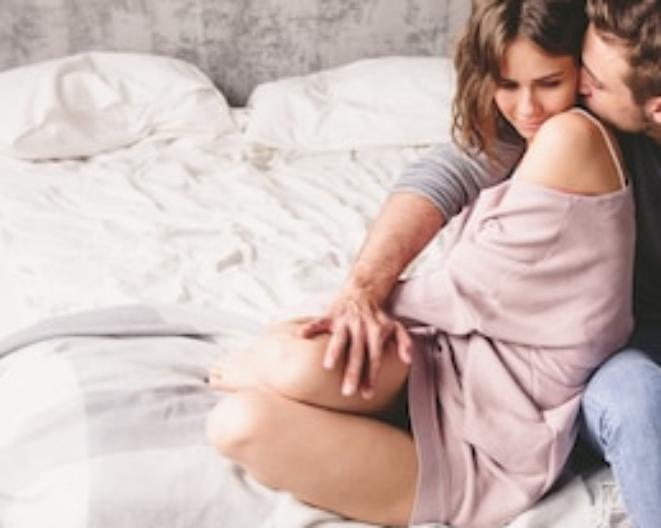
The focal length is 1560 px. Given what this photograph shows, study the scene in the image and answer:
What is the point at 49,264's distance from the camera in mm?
2687

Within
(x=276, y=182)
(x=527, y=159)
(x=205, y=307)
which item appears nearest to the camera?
(x=527, y=159)

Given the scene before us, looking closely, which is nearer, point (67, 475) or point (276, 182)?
point (67, 475)

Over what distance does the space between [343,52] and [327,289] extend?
133 centimetres

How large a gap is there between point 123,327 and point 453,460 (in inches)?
22.2

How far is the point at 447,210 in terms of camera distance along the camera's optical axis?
2236 millimetres

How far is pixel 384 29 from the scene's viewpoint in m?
3.81

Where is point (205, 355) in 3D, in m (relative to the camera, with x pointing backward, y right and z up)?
(-2.31, -0.18, -0.14)

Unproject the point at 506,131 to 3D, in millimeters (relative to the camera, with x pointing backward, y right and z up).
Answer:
(-2195, 248, 187)

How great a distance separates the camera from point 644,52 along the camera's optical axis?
1952 millimetres

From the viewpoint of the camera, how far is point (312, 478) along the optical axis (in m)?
2.01

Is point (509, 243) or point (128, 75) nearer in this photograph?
point (509, 243)

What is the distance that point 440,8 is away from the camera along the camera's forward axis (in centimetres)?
383

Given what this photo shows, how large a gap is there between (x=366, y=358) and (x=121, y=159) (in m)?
1.43

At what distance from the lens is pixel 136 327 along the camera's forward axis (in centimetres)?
234

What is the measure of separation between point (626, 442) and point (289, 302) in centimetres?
72

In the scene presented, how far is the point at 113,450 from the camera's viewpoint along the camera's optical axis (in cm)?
204

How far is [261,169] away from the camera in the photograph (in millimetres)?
3306

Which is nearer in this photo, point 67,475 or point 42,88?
point 67,475

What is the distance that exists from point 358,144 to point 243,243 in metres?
0.71

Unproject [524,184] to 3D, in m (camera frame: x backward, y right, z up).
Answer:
(-2.00, 0.25, 0.10)

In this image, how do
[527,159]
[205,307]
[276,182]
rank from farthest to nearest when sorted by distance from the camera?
[276,182]
[205,307]
[527,159]

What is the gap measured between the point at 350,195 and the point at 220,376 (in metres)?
1.02
